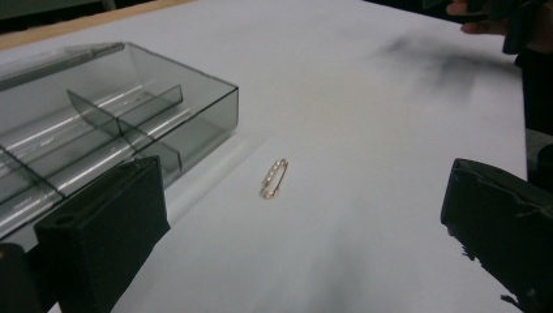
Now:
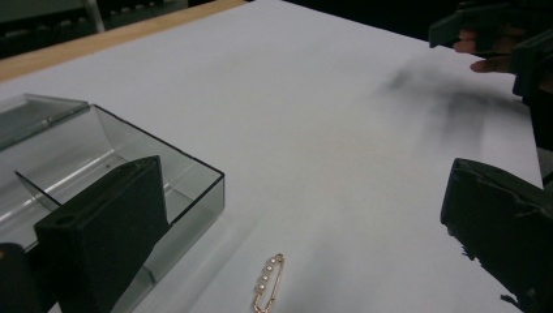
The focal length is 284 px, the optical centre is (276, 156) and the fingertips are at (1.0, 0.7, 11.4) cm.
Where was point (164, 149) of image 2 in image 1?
[187, 74]
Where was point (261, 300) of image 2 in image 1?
[269, 188]
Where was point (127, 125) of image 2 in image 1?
[156, 58]
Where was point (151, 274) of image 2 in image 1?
[180, 160]
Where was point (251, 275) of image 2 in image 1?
[259, 173]
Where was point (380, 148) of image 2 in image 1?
[375, 94]
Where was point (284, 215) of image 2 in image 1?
[289, 136]
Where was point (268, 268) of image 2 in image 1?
[274, 167]
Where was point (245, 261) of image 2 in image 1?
[255, 164]
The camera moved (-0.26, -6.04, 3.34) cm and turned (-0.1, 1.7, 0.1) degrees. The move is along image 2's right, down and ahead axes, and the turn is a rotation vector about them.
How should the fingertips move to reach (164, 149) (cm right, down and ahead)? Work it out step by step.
Same point in image 1: (187, 74)
Lens distortion: small
Corrected for the turn = (187, 74) rotated by (0.1, -1.7, -0.1) degrees = (177, 73)
Shift in y = 73 − 149 = -76 px
Pixels from centre = 73 − 156 = -83 px
Depth = (focal length × move down − pixels from centre × move ahead) / shift = (284 × (-6.04) − (-83) × 3.34) / (-76) = (-1715.36 − (-277.22)) / (-76) = -1438.14 / (-76) = 18.9 cm
Right of the camera = (x − centre x) × depth / focal length = (164 − 276) × 18.9 / 284 = -7.5 cm
Down from the camera = (y − centre y) × depth / focal length = (149 − 156) × 18.9 / 284 = -0.5 cm
Offset = (right, down, depth) − fingertips = (-7.5, -0.5, 18.9) − (1.0, 0.7, 11.4) = (-8.5, -1.2, 7.5) cm
Between the fingers? no
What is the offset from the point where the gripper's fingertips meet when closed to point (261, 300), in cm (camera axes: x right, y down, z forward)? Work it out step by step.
Same point in image 1: (269, 188)
Lens distortion: small
Corrected for the turn = (269, 188) rotated by (0.1, -1.7, -0.1) degrees = (261, 188)
Shift in y = 188 − 300 = -112 px
Pixels from centre = 188 − 156 = 32 px
Depth = (focal length × move down − pixels from centre × move ahead) / shift = (284 × (-6.04) − 32 × 3.34) / (-112) = (-1715.36 − 106.88) / (-112) = -1822.24 / (-112) = 16.3 cm
Right of the camera = (x − centre x) × depth / focal length = (261 − 276) × 16.3 / 284 = -0.9 cm
Down from the camera = (y − centre y) × depth / focal length = (300 − 156) × 16.3 / 284 = 8.3 cm
Offset = (right, down, depth) − fingertips = (-0.9, 8.3, 16.3) − (1.0, 0.7, 11.4) = (-1.9, 7.6, 4.9) cm
Between the fingers? no
